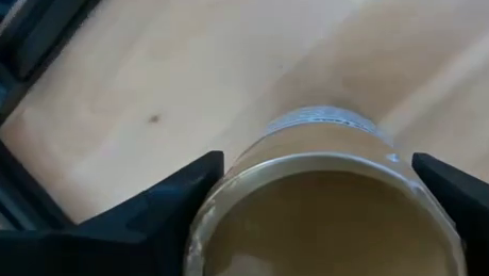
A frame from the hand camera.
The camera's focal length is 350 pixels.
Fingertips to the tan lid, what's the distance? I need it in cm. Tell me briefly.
Estimated at 2.7 centimetres.
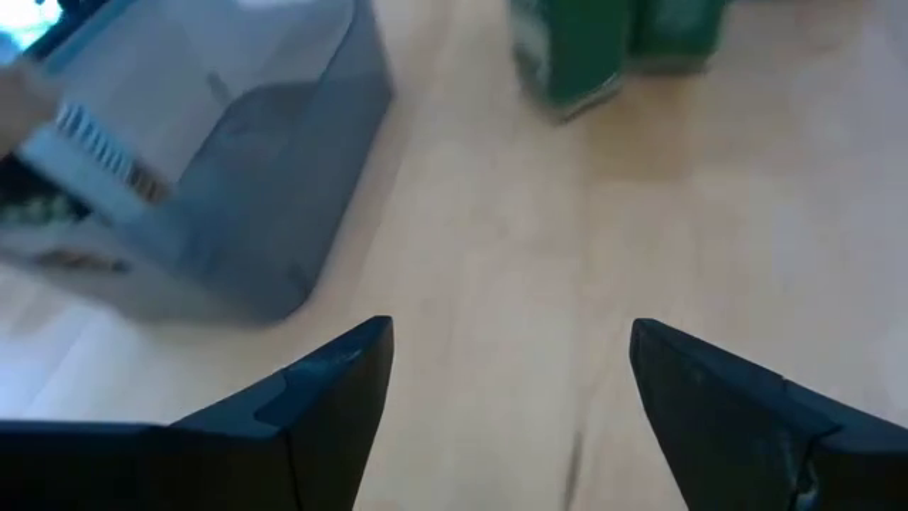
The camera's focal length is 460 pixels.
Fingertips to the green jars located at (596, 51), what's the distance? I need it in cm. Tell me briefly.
Estimated at 17.1 centimetres.
